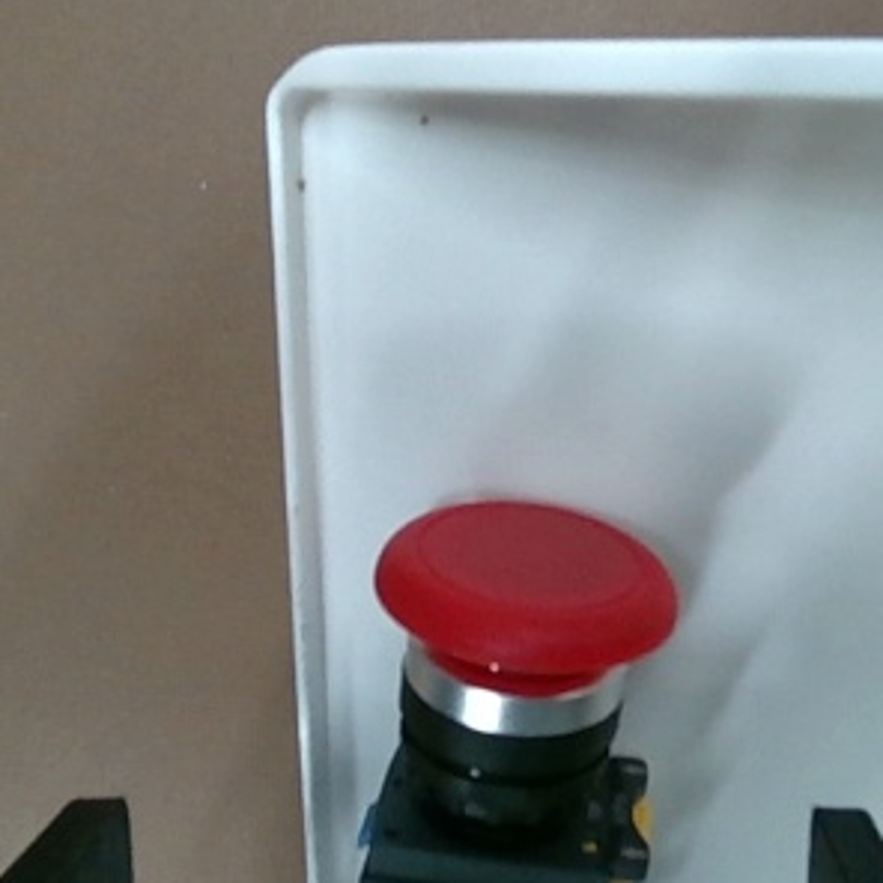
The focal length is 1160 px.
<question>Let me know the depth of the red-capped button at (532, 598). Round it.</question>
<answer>16 centimeters</answer>
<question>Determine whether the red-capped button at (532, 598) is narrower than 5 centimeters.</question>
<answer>Yes</answer>
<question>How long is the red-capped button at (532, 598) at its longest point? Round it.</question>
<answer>4 centimeters</answer>
